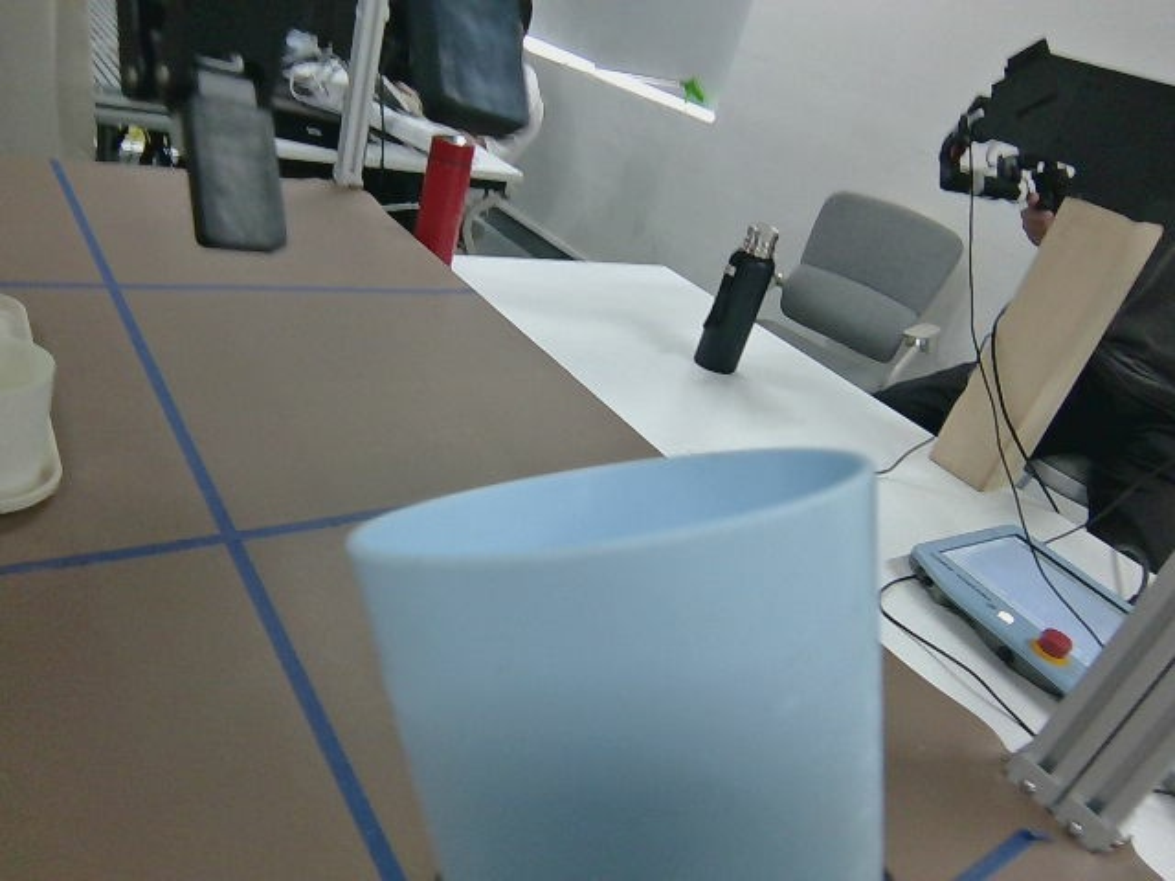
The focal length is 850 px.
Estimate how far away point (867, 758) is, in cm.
13.0
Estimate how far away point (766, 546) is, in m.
0.111
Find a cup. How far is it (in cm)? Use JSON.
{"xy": [630, 652], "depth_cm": 10.9}
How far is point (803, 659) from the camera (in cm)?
11.6
